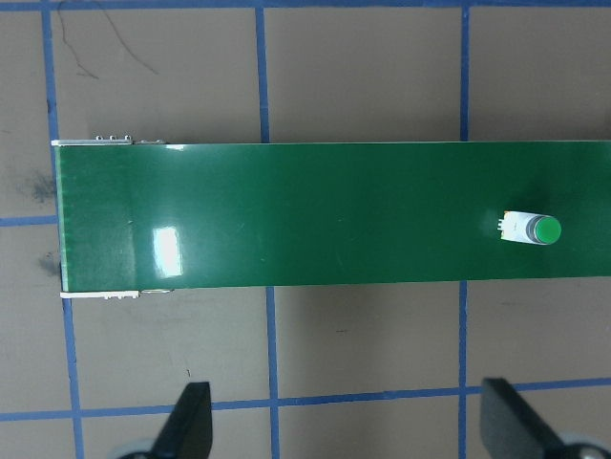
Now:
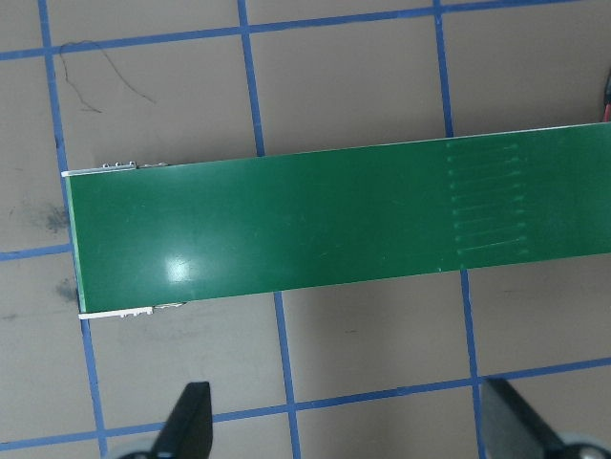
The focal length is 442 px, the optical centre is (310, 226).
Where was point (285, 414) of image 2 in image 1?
[267, 409]
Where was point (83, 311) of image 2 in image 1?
[66, 289]
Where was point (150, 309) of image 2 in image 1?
[136, 293]
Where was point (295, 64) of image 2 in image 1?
[309, 46]
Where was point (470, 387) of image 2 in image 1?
[457, 397]
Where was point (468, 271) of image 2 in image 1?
[467, 281]
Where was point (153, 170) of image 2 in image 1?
[149, 148]
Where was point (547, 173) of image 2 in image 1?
[563, 188]
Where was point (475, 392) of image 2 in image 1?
[462, 402]
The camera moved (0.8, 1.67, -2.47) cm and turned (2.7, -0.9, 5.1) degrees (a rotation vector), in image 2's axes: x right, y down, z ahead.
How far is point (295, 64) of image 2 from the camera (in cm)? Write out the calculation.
Match in image 1: (309, 46)
Lens distortion: small
Without the rotation = (309, 46) rotated by (-2.7, 0.9, -5.1) degrees = (301, 70)
Parallax in x = 301 − 295 = 6 px, too small to triangulate
Depth ≈ 55.0 cm
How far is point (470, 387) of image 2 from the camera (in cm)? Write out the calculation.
Match in image 1: (457, 397)
Lens distortion: small
Without the rotation = (457, 397) rotated by (-2.7, 0.9, -5.1) degrees = (484, 408)
Parallax in y = 408 − 387 = 21 px
Pixels from centre = 408 − 226 = 182 px
Depth = (focal length × move down − pixels from centre × move ahead) ÷ parallax = (442 × 1.67 − 182 × (-2.47)) ÷ 21 = (738.14 − (-449.54)) ÷ 21 = 1187.68 ÷ 21 = 56.6 cm
